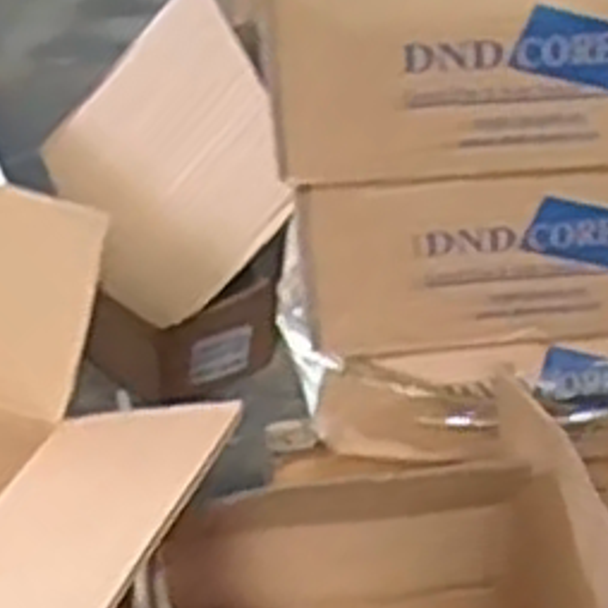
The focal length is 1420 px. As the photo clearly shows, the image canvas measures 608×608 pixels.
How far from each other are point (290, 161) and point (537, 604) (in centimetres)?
37.0

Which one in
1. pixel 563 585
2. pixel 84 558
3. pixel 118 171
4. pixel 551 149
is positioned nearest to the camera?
pixel 84 558

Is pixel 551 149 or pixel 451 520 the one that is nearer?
pixel 551 149

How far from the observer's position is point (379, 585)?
3.383 feet

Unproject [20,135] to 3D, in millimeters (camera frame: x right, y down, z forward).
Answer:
(-340, -202, 1761)

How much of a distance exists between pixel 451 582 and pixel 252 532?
151 millimetres

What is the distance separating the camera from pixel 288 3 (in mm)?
802

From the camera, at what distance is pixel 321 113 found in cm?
85.4

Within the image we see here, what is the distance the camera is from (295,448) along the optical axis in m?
1.057

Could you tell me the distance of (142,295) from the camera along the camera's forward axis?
1324 mm

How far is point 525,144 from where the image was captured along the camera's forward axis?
881 mm

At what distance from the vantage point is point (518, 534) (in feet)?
3.283

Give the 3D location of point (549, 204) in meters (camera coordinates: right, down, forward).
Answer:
(0.158, -0.064, 0.912)

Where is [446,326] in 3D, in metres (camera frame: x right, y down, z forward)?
(0.096, 0.015, 0.956)

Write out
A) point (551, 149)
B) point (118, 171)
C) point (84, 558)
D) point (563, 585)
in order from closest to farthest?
1. point (84, 558)
2. point (551, 149)
3. point (563, 585)
4. point (118, 171)

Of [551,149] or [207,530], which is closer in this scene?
[551,149]

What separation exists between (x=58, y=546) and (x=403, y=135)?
318 millimetres

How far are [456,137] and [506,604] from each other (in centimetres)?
35.2

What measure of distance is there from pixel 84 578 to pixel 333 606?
1.057 ft

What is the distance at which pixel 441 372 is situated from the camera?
0.980m

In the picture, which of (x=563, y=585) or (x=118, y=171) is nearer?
(x=563, y=585)

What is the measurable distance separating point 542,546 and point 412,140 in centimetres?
31.5

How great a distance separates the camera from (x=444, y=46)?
836mm
